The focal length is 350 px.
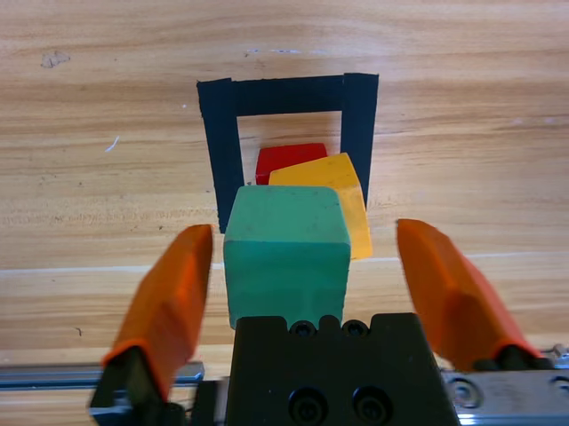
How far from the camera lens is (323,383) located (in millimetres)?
65

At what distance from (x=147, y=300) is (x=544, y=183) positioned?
254mm

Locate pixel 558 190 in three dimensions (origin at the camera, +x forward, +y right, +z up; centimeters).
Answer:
(23.3, 18.5, 1.7)

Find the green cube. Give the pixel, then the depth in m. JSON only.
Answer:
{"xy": [285, 253], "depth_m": 0.109}

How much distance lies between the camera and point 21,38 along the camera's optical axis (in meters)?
0.185

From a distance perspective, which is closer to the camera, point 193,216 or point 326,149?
point 326,149

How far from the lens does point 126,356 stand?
8.1 centimetres

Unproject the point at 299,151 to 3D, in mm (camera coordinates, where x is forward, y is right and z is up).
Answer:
(208, 9, 38)

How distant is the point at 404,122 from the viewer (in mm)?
209

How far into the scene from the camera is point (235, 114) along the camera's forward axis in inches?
8.14

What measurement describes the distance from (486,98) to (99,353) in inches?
14.39

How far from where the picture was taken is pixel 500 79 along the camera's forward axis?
196 mm

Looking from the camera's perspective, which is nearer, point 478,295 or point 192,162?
point 478,295

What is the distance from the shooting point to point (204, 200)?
0.236 m

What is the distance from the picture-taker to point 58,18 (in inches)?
7.11

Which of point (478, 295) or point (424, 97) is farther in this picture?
point (424, 97)

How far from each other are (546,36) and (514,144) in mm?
60
